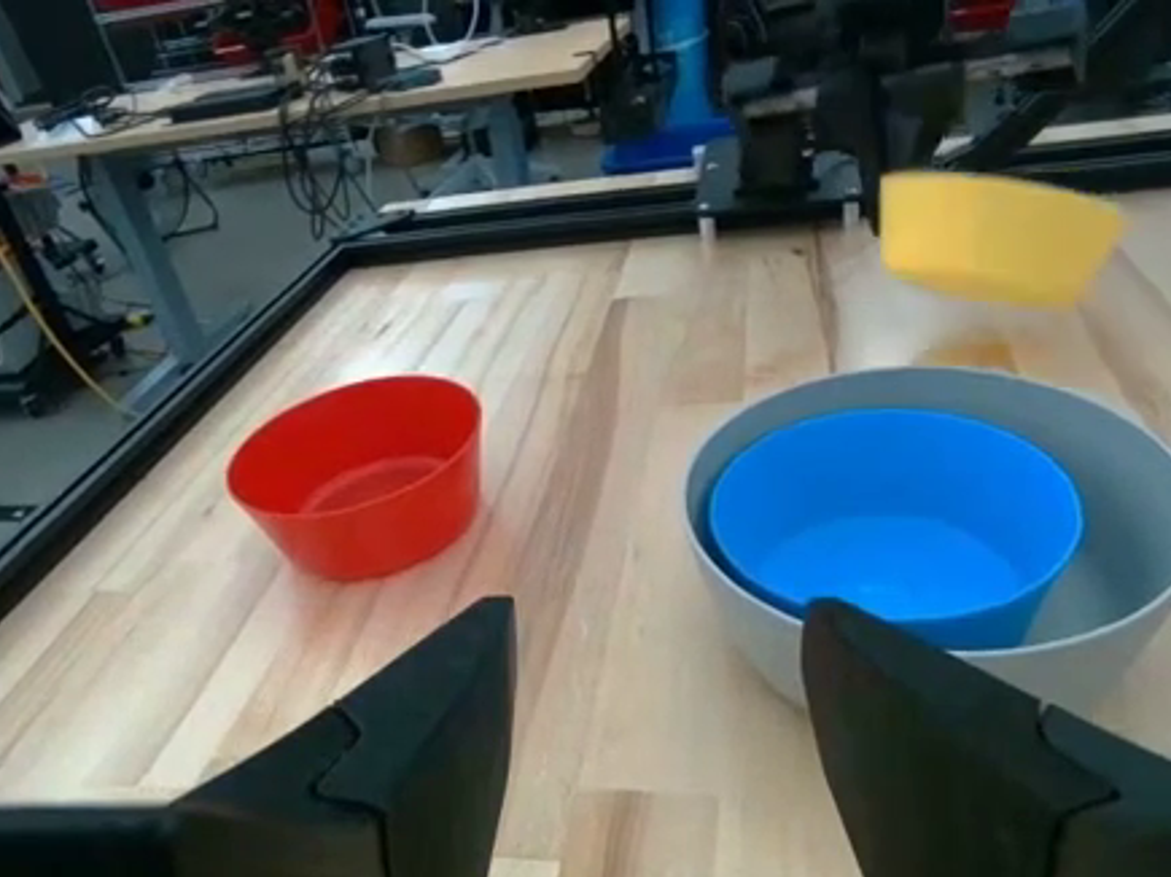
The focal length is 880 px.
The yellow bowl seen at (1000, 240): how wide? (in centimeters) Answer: Somewhere near 5.7 centimeters.
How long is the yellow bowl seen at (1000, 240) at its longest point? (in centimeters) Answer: 10.6 centimeters end to end.
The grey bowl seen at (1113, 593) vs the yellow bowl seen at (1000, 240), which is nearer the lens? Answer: Going with the grey bowl.
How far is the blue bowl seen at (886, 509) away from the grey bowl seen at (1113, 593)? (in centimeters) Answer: Around 8.6 centimeters.
